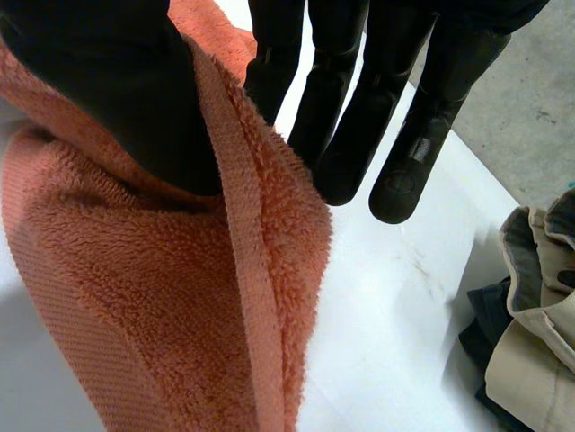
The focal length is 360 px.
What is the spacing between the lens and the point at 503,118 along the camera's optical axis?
0.554 meters

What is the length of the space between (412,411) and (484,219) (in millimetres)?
317

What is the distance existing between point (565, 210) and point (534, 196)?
0.342 metres

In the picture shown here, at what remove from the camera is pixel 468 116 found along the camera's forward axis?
58.0 centimetres

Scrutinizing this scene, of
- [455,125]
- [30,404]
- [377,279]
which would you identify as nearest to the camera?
[30,404]

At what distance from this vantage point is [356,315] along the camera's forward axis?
0.229 meters

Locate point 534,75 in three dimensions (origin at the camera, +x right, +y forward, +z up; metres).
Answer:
(0.366, 0.513, 0.202)

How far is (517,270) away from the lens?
25.2cm

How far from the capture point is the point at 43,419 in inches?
4.74

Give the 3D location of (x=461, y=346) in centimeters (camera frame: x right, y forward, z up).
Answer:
(13.8, 27.3, -10.3)

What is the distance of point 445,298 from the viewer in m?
0.296

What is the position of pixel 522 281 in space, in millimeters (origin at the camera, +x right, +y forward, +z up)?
(163, 240, -47)

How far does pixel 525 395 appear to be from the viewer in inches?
7.69

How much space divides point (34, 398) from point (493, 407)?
10.73 inches

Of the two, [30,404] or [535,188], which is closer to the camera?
[30,404]

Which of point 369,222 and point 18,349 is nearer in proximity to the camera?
point 18,349

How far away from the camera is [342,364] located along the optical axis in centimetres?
20.2

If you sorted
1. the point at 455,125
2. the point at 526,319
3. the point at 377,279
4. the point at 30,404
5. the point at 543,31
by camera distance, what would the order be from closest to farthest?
1. the point at 30,404
2. the point at 526,319
3. the point at 377,279
4. the point at 543,31
5. the point at 455,125

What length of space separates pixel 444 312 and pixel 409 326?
0.169 ft

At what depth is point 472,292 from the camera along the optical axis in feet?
0.864

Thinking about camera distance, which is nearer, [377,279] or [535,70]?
[377,279]

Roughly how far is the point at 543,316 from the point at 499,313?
0.176 feet

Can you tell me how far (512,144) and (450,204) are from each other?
0.250 m
